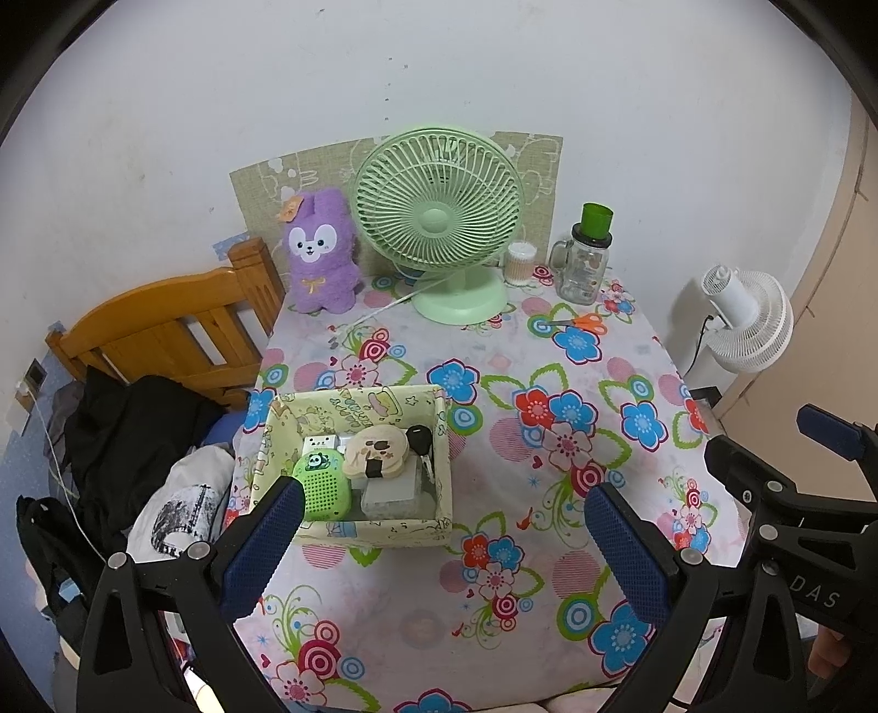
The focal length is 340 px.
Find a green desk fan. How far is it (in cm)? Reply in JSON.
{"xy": [439, 219], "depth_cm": 36.1}
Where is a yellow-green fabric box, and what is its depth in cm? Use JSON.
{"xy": [351, 535], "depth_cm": 26.7}
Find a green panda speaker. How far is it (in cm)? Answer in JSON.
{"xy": [322, 487], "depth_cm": 34.6}
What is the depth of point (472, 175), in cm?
31.5
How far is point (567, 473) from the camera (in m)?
0.387
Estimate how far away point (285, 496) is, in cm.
9.8
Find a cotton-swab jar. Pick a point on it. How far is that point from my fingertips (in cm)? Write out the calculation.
Where the fingertips would meet: at (441, 470), depth ≈ 13.1 cm
Cotton-swab jar: at (520, 263), depth ≈ 57.9 cm
Forward = object depth - fingertip depth = 57.9 - 13.1 = 44.8 cm
Right of the fingertips ≈ 14.3 cm
Down from the fingertips ≈ -25.3 cm
Straight-line distance = √(forward² + right² + down²) = √(44.8² + 14.3² + (-25.3)²) = 53.4 cm
